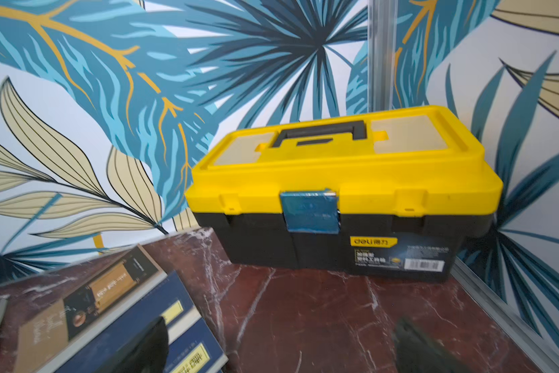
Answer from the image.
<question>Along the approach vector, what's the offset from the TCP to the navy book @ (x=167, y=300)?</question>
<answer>18.6 centimeters</answer>
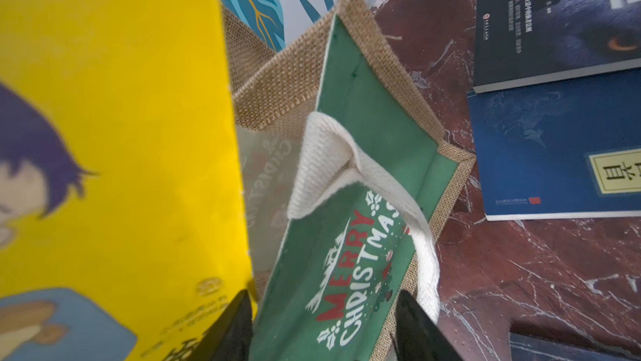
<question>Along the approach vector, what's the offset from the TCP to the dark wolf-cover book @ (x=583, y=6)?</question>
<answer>19.7 centimeters</answer>
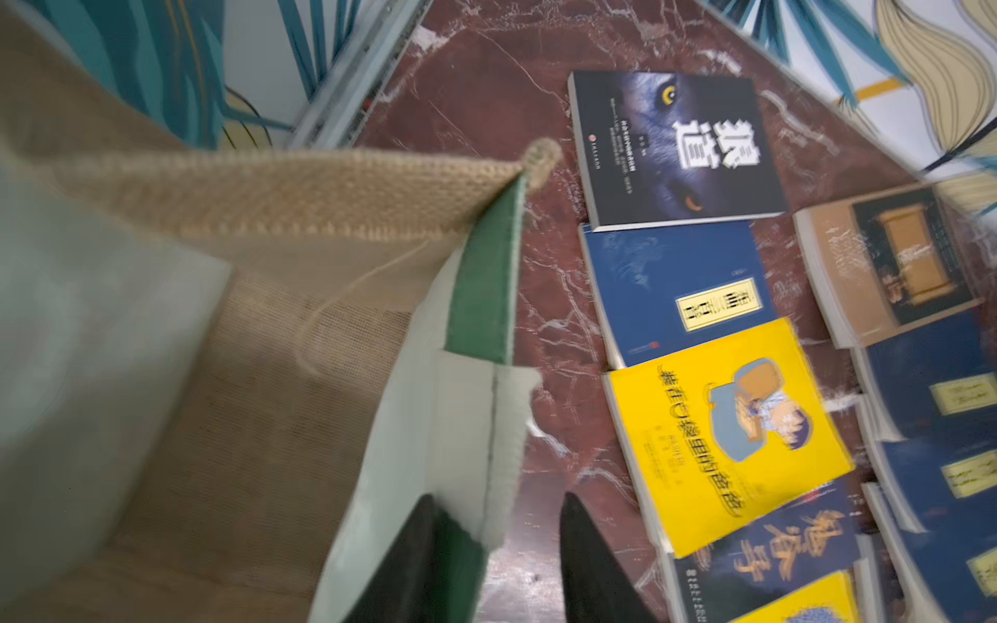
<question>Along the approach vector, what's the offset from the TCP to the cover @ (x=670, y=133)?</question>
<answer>31.4 centimeters</answer>
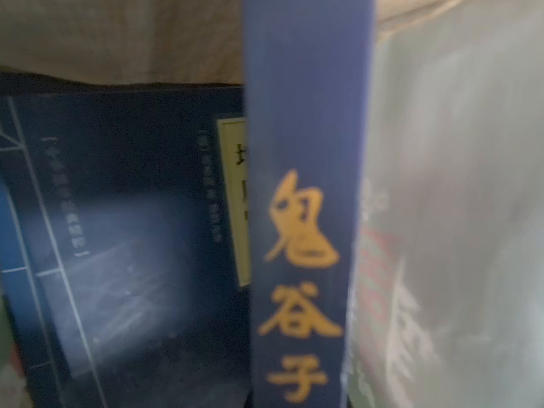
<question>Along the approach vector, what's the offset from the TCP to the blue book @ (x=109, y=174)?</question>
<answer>6.5 centimeters</answer>
